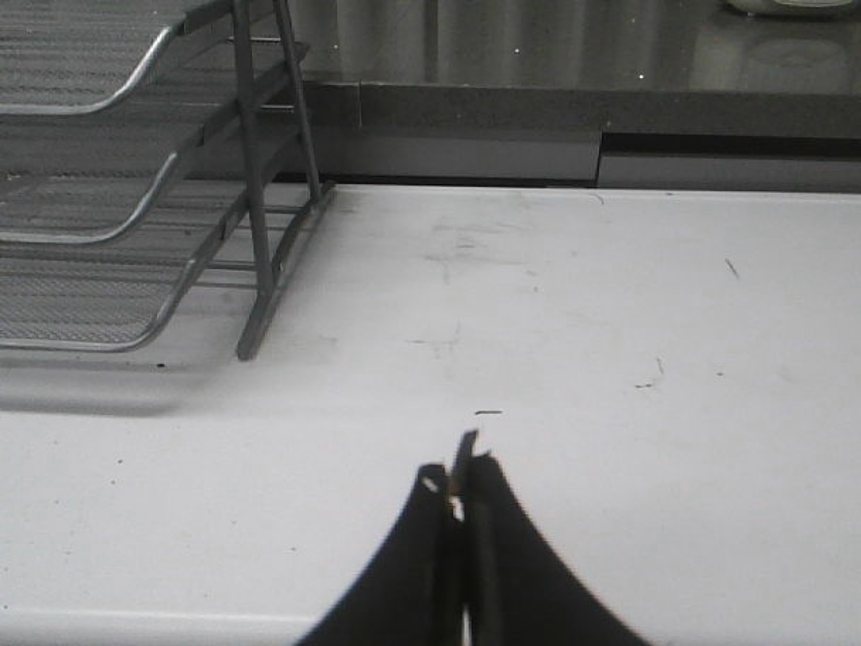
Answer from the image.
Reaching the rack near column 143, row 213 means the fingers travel 6.1in left, 0.0in up and 9.6in forward.
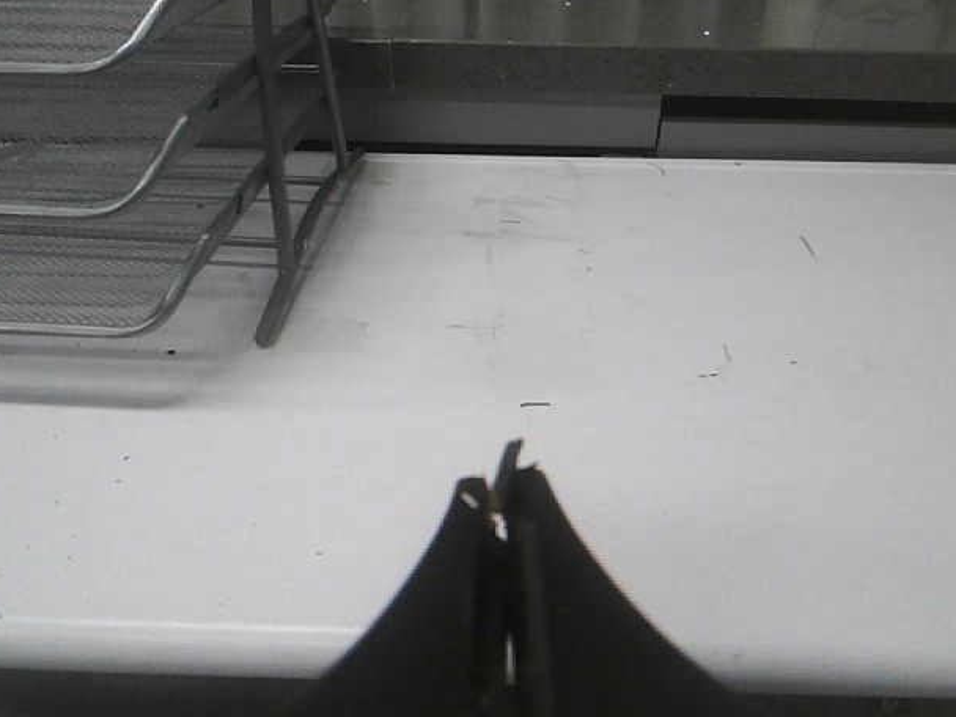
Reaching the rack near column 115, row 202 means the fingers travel 6.6in left, 0.0in up and 9.4in forward.
